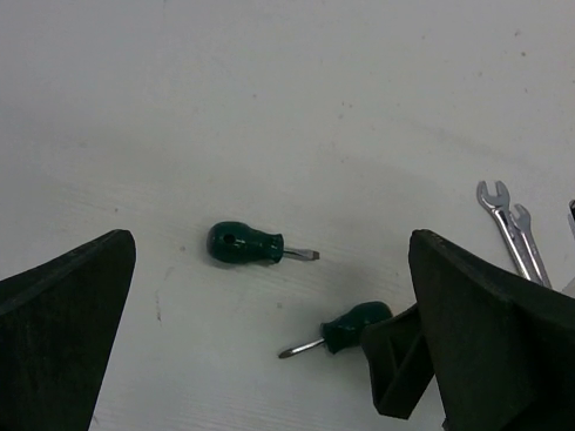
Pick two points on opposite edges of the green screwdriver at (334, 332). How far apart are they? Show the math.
True size ≈ 2.2 cm
Edge pixels: (328, 322), (342, 347)
Size in pixels = √((342 - 328)² + (347 - 322)²) = 29 px
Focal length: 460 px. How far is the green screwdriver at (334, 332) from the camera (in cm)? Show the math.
Depth = focal length × true size / size in pixels = 460 × 2.2 / 29 = 34.9 cm
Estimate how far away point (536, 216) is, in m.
0.463
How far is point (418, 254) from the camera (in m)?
0.141
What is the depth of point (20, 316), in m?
0.087
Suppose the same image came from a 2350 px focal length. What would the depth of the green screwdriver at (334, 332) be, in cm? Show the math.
Depth = focal length × true size / size in pixels = 2350 × 2.2 / 29 = 178.3 cm
